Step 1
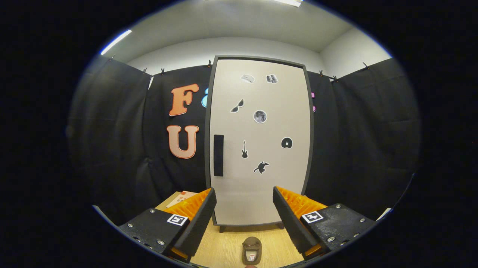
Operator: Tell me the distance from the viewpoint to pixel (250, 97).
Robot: 36 cm.
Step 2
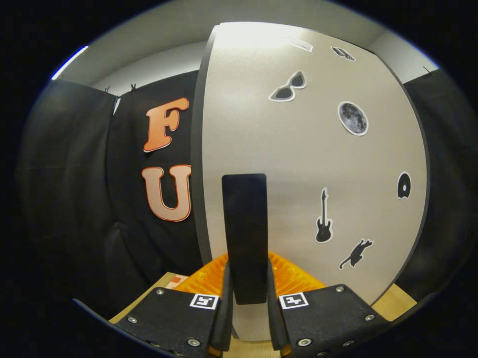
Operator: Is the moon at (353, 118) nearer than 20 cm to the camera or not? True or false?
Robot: True.
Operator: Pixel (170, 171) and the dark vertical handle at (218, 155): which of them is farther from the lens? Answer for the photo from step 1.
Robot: Pixel (170, 171).
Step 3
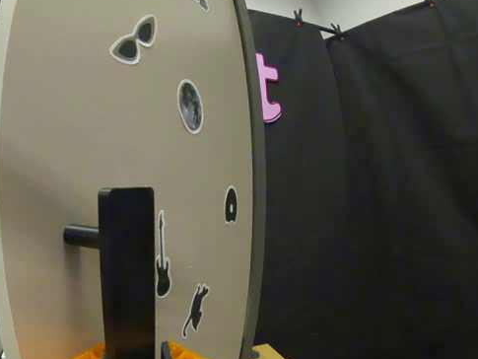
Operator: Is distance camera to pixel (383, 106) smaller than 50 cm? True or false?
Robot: False.
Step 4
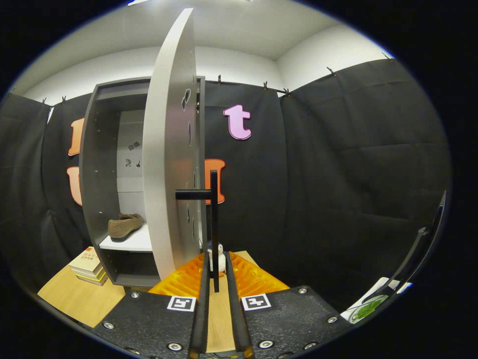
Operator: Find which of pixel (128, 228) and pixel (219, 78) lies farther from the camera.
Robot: Pixel (219, 78).
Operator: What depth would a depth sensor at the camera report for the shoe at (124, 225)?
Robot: 40 cm.
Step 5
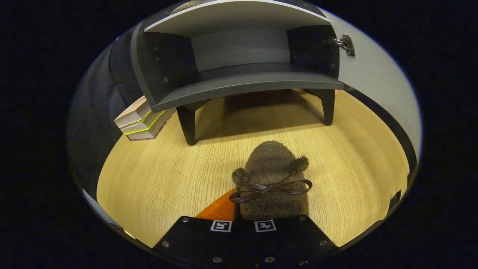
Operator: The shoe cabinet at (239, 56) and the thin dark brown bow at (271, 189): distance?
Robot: 43 cm.
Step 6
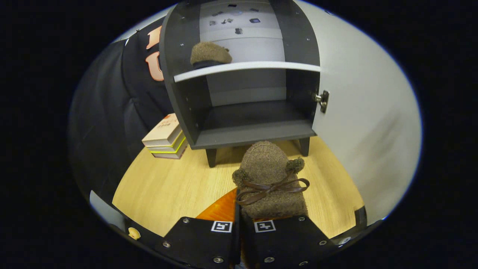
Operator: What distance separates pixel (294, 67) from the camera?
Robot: 19 cm.
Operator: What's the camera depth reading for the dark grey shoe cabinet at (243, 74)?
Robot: 43 cm.
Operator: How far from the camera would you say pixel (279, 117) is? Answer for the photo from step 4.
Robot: 103 cm.
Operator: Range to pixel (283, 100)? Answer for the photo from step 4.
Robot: 104 cm.
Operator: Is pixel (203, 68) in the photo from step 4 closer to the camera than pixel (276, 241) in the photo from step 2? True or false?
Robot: False.
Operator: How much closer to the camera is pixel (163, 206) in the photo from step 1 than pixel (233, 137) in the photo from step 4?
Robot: 38 cm.
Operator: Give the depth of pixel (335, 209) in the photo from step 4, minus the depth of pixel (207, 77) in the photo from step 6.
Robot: 43 cm.
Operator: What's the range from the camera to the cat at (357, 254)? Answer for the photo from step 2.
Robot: 14 cm.
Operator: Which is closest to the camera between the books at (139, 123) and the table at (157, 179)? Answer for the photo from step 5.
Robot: The table.
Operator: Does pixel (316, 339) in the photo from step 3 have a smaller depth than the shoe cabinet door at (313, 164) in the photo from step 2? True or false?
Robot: False.
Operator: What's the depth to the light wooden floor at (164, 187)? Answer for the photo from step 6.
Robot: 31 cm.
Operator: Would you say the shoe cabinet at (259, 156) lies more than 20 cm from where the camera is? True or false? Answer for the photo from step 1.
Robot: True.
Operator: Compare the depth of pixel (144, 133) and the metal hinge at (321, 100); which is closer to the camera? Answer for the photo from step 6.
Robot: The metal hinge at (321, 100).
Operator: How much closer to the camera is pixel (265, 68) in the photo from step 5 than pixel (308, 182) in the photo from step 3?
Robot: 78 cm.
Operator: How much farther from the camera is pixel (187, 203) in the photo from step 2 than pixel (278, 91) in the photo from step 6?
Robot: 19 cm.
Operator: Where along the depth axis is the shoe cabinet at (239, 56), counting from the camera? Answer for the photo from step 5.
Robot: 32 cm.
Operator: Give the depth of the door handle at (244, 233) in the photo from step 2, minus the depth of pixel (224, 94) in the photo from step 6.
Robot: -38 cm.
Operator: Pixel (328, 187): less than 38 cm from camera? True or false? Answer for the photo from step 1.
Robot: False.
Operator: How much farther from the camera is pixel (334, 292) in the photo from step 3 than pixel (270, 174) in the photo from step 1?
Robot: 66 cm.
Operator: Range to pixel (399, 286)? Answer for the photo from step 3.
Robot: 99 cm.
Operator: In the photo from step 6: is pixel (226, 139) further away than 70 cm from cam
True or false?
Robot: False.
